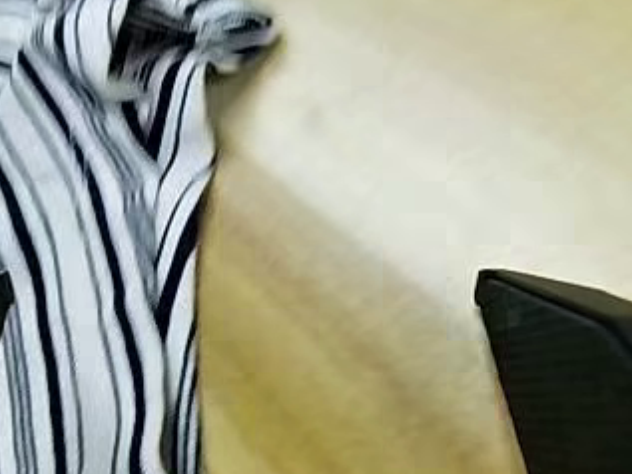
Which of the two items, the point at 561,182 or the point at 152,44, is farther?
the point at 152,44

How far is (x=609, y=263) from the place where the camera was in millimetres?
104

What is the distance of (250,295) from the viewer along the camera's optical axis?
12.2 centimetres

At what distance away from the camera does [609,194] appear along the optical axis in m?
0.11

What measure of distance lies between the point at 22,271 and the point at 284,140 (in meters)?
0.07

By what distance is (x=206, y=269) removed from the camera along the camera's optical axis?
126mm

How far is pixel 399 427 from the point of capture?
10.5cm

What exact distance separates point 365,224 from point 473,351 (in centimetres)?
3.1

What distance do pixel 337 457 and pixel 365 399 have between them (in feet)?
0.04

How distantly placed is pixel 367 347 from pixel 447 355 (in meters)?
0.01

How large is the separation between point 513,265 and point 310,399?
0.04 metres

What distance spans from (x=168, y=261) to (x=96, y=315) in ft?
0.07

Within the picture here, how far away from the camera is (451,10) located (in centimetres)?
12.9

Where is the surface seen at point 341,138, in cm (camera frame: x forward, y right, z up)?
(12.7, 0.5, 2.1)

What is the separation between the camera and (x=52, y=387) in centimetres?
12.5

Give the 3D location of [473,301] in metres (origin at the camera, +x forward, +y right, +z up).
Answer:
(0.108, 0.027, -0.011)

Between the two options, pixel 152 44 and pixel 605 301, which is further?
pixel 152 44

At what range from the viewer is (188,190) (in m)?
0.13

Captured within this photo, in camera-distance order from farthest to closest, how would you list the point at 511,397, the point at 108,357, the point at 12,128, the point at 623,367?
1. the point at 12,128
2. the point at 108,357
3. the point at 511,397
4. the point at 623,367

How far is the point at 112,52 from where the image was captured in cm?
13.4

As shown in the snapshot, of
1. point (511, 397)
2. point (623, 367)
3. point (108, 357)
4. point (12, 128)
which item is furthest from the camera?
point (12, 128)

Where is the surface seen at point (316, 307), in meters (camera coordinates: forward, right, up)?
(0.117, 0.000, -0.014)

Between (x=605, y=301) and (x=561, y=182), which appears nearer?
(x=605, y=301)
